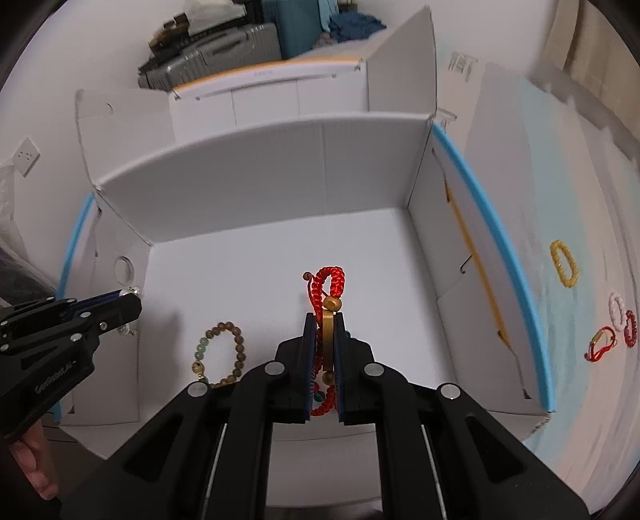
- Which is closest to the camera between point (264, 397) and point (436, 269)?
- Point (264, 397)
- Pick the farther one: point (131, 281) or point (206, 159).
- Point (131, 281)
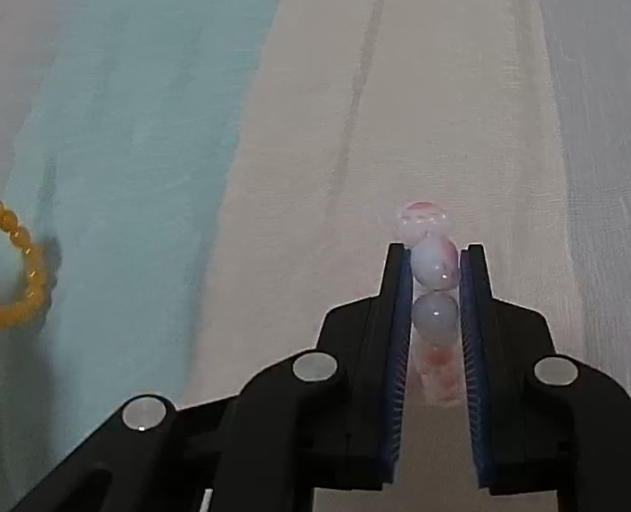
- Which is closest to the camera between point (65, 355) and point (380, 297)?
- Point (380, 297)
- Pick the farther one: point (357, 341) or point (19, 236).
- Point (19, 236)
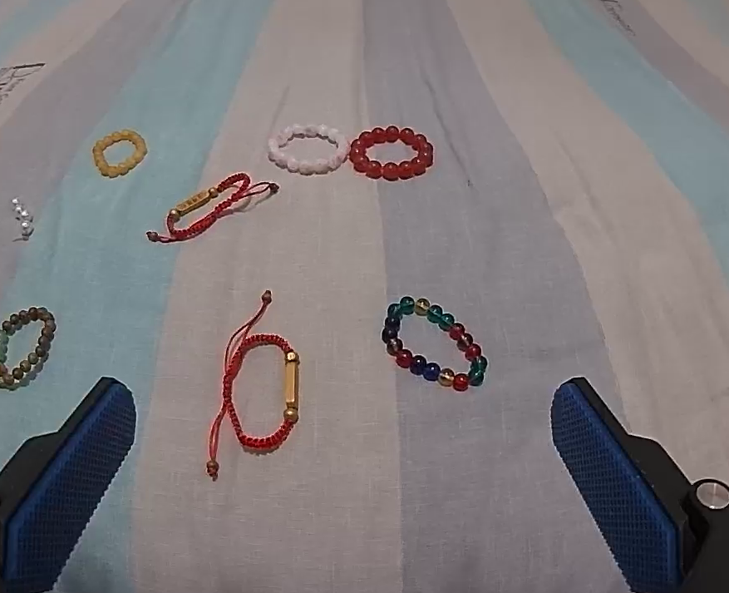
- Which is closest to the camera between point (303, 137) and point (150, 461)?
- Point (150, 461)
- Pick the farther one: point (62, 473) or point (402, 376).
- Point (402, 376)
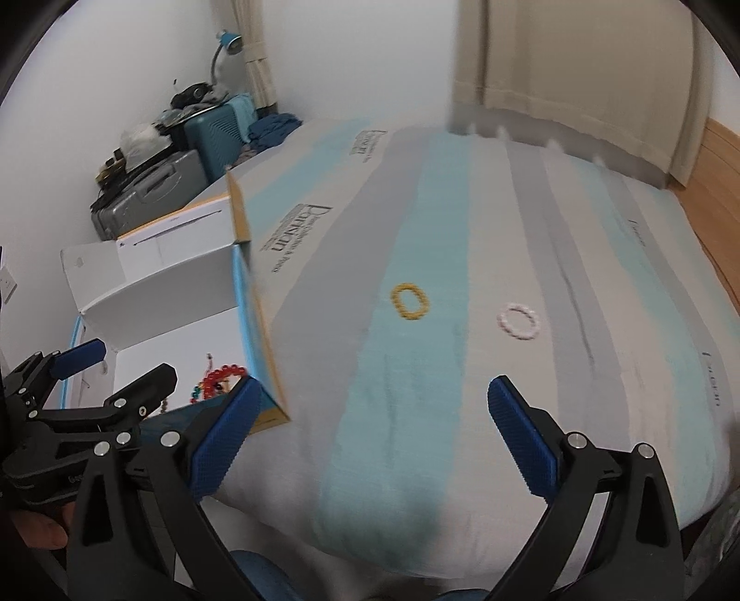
- Which is closest to the camera between point (434, 150) and point (264, 380)?
- Point (264, 380)
- Pick the farther one: point (325, 106) or point (186, 369).
- Point (325, 106)
